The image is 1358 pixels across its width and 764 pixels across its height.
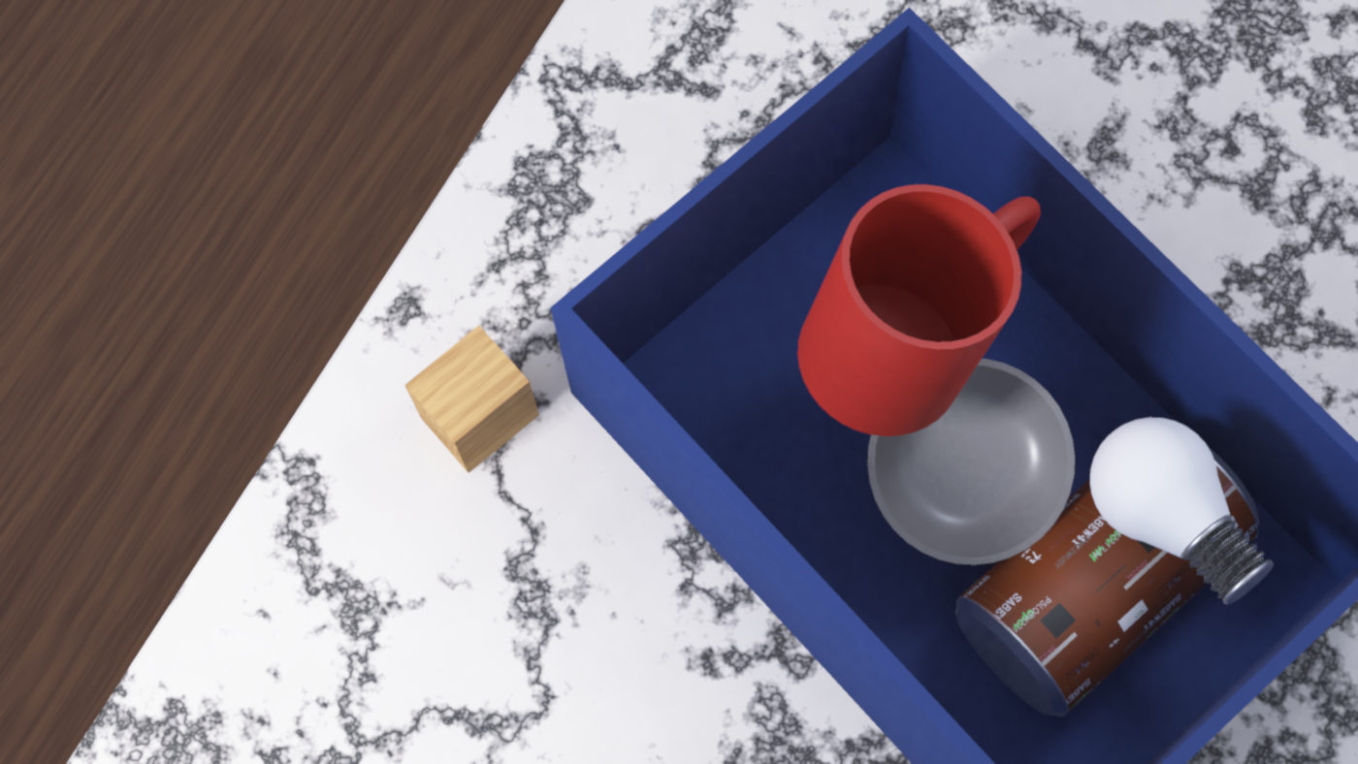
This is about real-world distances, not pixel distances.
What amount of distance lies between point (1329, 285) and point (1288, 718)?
20.3 centimetres

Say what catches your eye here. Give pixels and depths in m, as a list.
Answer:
- mug (920,291): 0.925 m
- bulb (1175,502): 0.865 m

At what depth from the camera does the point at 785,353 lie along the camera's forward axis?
100.3cm

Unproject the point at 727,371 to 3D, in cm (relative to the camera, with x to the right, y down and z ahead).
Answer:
(2.2, -0.5, 100.2)

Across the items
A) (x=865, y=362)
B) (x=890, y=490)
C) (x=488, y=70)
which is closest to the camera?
(x=865, y=362)

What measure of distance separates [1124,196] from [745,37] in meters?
0.196

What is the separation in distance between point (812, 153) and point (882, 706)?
243 mm

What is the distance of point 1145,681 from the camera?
0.955 meters

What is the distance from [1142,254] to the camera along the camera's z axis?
89.1cm

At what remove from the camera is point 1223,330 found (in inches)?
34.61

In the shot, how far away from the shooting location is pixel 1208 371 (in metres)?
0.920

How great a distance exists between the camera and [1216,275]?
3.323 feet

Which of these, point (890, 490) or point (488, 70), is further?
point (488, 70)

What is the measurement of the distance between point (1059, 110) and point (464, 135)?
0.831 m

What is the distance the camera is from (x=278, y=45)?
1.814 meters

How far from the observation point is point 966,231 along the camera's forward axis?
2.855 ft

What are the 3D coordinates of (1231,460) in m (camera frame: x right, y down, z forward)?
(0.244, 0.034, 0.968)

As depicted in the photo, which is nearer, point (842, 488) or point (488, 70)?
point (842, 488)
